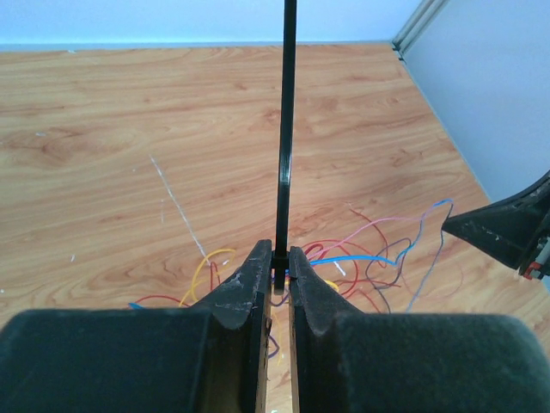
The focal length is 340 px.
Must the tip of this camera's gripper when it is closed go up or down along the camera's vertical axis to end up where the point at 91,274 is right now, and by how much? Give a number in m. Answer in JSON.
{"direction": "down", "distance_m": 0.050}

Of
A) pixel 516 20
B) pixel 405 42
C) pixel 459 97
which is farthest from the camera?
pixel 405 42

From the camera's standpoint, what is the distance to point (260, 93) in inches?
21.59

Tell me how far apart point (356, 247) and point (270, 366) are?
0.669 ft

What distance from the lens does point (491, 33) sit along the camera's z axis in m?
0.63

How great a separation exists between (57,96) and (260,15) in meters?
0.35

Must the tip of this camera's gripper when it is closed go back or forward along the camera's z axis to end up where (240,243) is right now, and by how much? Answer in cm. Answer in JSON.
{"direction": "forward", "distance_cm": 27.9}

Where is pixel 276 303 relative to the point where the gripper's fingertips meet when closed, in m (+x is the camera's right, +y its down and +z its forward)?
(-0.004, 0.096, 0.262)

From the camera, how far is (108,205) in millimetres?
392

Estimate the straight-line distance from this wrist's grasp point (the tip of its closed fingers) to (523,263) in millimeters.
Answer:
288

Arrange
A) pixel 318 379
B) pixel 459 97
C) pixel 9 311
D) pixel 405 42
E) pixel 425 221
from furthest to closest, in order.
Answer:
1. pixel 405 42
2. pixel 459 97
3. pixel 425 221
4. pixel 9 311
5. pixel 318 379

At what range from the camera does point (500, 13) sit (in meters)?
0.61

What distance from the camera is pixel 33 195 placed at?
1.204 ft

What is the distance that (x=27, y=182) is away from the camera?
0.37m

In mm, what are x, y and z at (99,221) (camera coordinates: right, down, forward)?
(-207, 14, 380)

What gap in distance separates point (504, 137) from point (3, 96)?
0.82 metres

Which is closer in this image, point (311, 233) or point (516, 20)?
point (311, 233)

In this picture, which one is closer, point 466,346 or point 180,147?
point 466,346

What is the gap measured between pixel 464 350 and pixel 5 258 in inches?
16.72

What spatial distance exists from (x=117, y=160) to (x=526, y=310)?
668 millimetres

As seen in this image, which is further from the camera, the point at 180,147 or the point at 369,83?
the point at 369,83

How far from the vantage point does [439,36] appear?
2.353 ft

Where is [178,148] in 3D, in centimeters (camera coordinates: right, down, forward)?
(-13.8, -8.3, 45.5)

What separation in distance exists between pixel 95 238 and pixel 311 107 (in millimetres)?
391

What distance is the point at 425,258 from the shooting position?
52.4 centimetres

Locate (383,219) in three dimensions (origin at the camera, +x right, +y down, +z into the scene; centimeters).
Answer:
(16.2, 1.6, 52.7)

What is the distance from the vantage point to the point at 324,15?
0.63m
